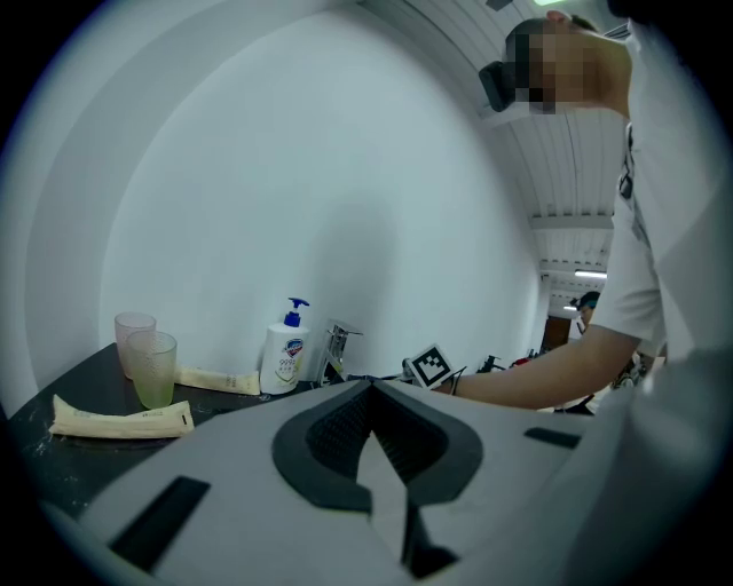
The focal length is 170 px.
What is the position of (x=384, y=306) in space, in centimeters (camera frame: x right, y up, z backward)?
(5.5, -4.0, -52.1)

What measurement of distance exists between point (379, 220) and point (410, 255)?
159 mm

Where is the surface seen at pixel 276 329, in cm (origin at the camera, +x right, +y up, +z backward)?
(-16.8, -6.8, -30.0)

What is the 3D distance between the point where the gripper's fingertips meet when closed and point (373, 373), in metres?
0.468

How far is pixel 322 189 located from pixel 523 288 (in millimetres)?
2143

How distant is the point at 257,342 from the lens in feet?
1.132

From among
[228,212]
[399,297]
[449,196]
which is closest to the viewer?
[228,212]

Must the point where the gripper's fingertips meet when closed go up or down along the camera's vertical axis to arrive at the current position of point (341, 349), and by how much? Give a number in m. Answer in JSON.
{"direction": "down", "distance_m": 0.075}

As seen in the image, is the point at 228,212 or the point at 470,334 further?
the point at 470,334

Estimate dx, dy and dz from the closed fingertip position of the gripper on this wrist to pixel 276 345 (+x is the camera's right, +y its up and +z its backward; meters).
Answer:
(-0.174, -0.044, -0.184)

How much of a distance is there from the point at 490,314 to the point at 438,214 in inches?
30.93

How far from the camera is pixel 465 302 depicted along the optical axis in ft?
2.546

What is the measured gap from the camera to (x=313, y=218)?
1.263 ft

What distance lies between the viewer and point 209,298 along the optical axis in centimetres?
28.6

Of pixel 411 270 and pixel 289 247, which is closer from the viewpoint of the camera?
pixel 289 247

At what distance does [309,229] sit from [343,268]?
0.127m

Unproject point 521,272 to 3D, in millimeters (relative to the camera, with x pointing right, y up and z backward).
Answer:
(1563, 201, -1390)

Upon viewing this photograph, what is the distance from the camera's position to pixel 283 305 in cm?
37.3

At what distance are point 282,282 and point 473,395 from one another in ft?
1.470

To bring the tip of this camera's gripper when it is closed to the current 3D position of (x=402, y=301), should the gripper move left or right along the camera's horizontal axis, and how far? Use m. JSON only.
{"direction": "right", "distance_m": 0.111}

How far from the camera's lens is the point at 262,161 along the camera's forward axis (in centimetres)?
30.3

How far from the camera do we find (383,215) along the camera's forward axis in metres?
0.486

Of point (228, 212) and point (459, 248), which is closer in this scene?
point (228, 212)

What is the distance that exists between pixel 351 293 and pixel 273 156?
395mm

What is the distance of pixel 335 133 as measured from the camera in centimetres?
37.5

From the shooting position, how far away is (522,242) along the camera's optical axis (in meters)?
1.369

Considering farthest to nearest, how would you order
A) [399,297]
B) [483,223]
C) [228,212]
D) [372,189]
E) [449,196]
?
[483,223], [449,196], [399,297], [372,189], [228,212]
